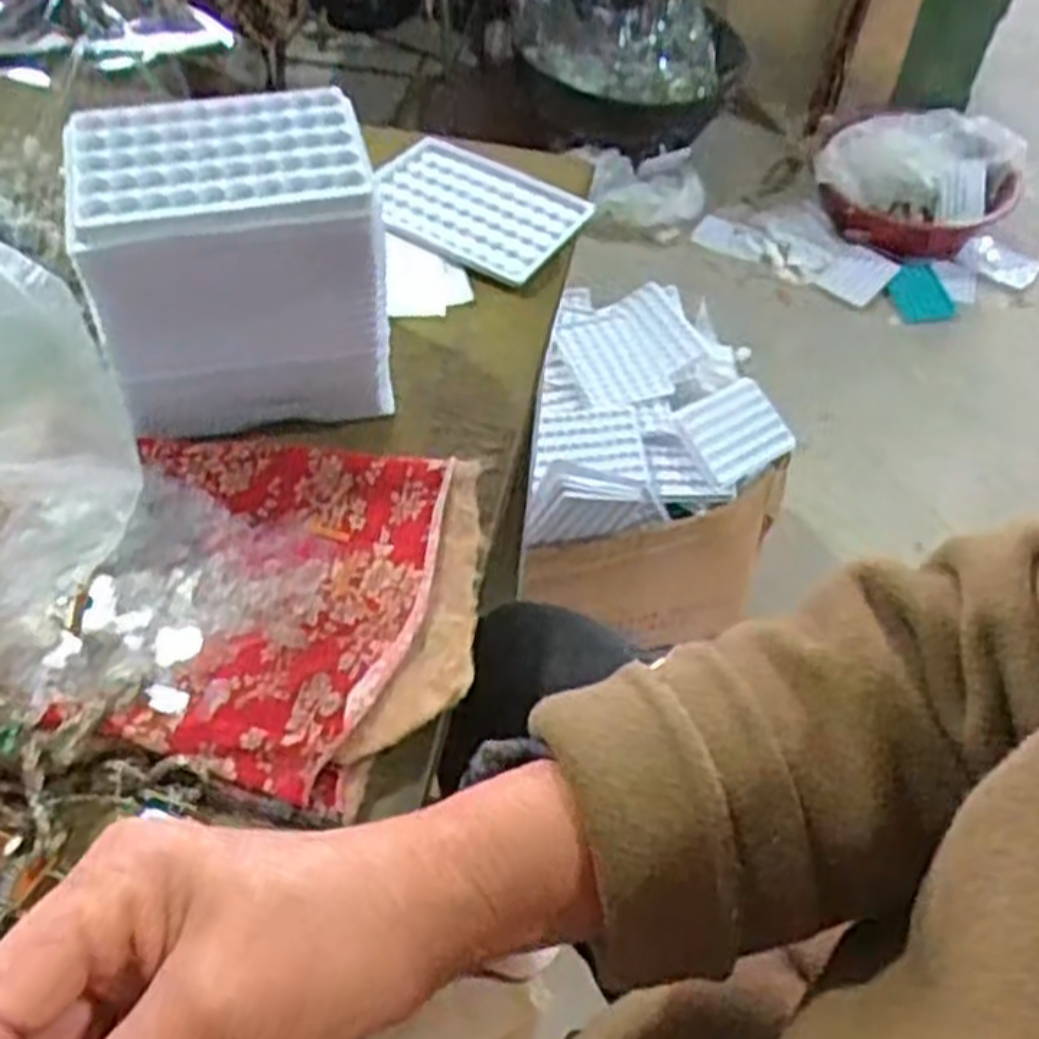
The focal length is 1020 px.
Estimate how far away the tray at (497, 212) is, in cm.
62.9
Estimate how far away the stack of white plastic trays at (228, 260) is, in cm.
48.4
